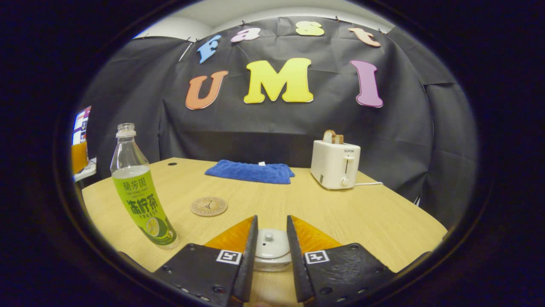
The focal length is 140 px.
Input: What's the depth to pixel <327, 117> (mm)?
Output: 572 millimetres
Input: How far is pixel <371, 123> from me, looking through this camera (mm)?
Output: 516 millimetres
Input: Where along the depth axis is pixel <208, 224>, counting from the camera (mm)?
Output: 213 millimetres
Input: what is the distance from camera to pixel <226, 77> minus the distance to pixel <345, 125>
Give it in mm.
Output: 96 millimetres
